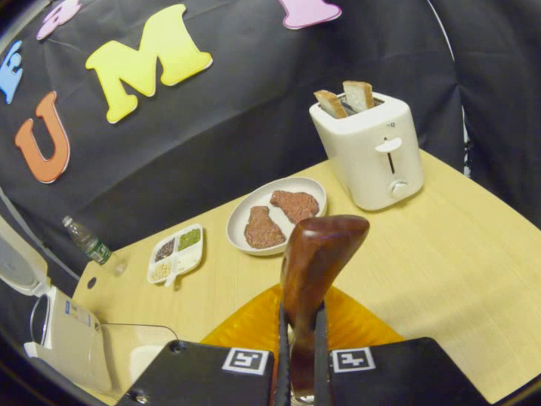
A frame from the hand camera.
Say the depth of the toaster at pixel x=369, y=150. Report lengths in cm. Roughly 29.0 centimeters
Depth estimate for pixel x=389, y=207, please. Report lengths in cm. Roughly 34.9 centimeters
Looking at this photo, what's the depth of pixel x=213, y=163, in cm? Roughly 65.3 centimeters
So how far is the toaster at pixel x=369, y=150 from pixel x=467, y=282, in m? Roughly 0.234 meters
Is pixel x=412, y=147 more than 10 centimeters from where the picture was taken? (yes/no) Yes
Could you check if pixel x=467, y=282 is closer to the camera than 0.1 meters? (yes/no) No
